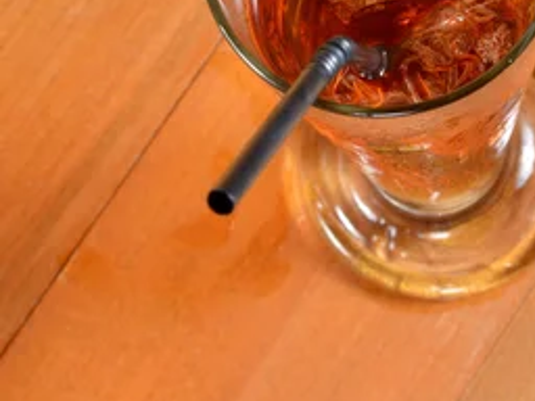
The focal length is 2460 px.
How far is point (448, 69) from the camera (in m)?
0.575
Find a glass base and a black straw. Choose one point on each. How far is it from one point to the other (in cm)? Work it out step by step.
Glass base: pixel (452, 237), depth ≈ 64.7 cm
Black straw: pixel (291, 115), depth ≈ 50.1 cm
Difference across the image ≈ 5.2 cm
Depth difference = 64.7 - 50.1 = 14.6 cm
Distance = √(difference across the image² + depth difference²) = √(5.2² + 14.6²) = 15.5 cm
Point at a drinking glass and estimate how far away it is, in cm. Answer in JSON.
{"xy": [437, 149], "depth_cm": 58.1}
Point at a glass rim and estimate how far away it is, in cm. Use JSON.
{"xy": [494, 67], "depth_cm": 53.6}
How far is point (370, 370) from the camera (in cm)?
62.4
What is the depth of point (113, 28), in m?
0.639
